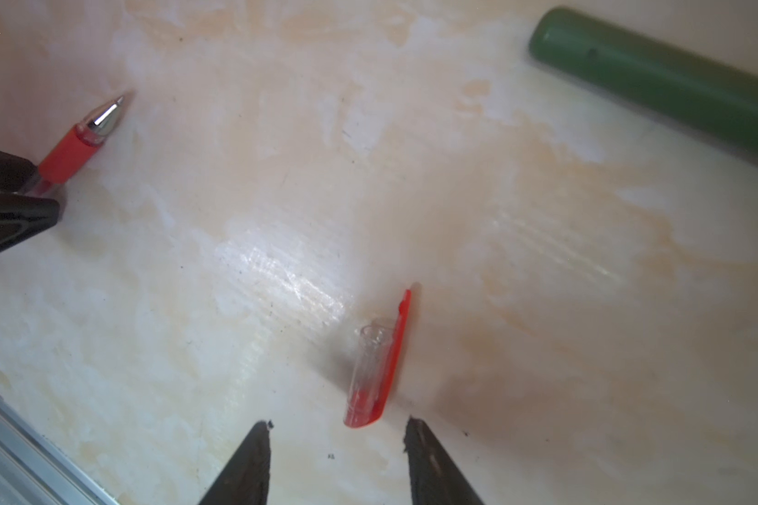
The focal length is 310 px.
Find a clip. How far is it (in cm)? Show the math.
Location: (373, 371)
Endpoints: (359, 354), (399, 361)
Apparent span = √((399 − 359)² + (361 − 354)²) = 41 px
Real span ≈ 1.4 cm
Depth = focal length × real span ÷ apparent span = 310 × 1.4 ÷ 41 = 10.6 cm
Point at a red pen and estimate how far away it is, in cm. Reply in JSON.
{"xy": [68, 150], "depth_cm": 12.8}
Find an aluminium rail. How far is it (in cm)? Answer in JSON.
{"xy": [35, 457], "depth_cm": 20.4}
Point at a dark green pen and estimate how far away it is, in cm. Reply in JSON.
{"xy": [655, 80], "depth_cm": 6.7}
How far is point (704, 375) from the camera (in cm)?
8.1
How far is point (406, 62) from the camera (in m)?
0.09
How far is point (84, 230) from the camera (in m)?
0.15
